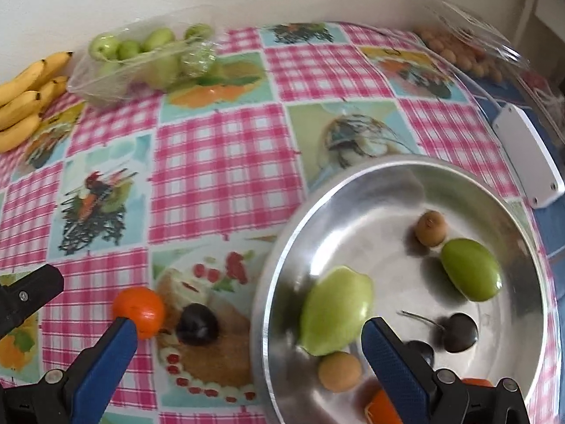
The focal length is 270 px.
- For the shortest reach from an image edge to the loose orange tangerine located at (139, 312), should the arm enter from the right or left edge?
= left
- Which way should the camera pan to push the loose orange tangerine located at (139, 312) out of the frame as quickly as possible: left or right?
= right
